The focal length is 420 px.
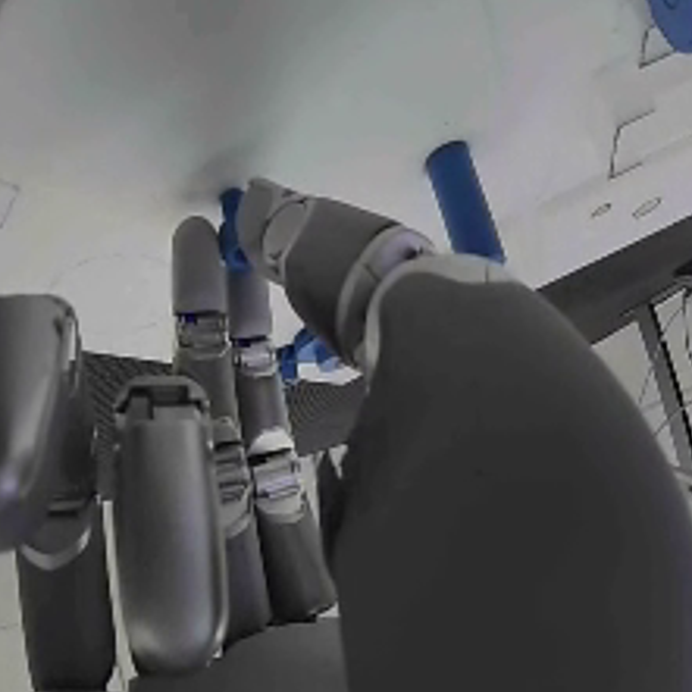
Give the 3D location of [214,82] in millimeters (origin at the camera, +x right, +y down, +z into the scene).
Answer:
(-35, -56, 101)

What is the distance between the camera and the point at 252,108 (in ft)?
0.367

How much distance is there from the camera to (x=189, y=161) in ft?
0.398

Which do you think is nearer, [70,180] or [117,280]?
[70,180]

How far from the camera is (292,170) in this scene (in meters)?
0.140

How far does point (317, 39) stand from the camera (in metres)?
0.099

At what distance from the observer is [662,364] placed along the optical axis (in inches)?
30.68

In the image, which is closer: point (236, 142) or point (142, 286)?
point (236, 142)

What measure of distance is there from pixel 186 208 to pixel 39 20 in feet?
0.247

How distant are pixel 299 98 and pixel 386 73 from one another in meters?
0.026

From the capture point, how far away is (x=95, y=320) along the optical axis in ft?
0.597

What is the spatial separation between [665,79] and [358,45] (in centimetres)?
11.6

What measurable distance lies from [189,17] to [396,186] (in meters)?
0.100

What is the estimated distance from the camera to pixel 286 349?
0.293 meters

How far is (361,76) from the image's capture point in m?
0.113

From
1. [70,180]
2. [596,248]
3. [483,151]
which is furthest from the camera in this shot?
[596,248]

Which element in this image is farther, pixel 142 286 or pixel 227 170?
pixel 142 286

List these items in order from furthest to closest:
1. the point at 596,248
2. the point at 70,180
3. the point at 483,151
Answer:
the point at 596,248 > the point at 483,151 > the point at 70,180

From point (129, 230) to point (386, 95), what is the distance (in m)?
0.096

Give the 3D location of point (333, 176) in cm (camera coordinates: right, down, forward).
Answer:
(-0.4, -5.0, 15.0)

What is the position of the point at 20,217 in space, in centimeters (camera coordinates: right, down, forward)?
(-10.6, -3.5, 11.1)

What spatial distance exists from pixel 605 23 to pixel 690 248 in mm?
528

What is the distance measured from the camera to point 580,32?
0.370ft
